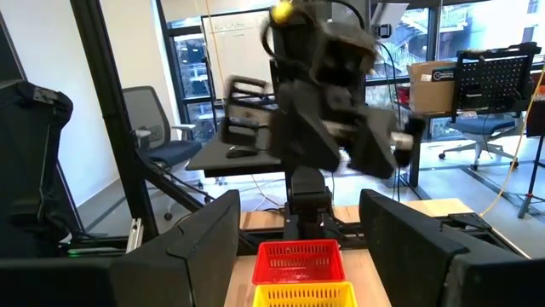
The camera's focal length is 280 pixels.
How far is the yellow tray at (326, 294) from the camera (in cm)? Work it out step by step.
Physical size: about 15.2 cm
Edges: (255, 294), (353, 294)
Apparent size = 353 - 255 = 98 px
Distance from the camera = focal length * physical size / apparent size = 280 * 15.2 / 98 = 43.4 cm
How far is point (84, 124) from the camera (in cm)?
279.2
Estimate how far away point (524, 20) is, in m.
3.03
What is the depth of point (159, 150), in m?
2.48
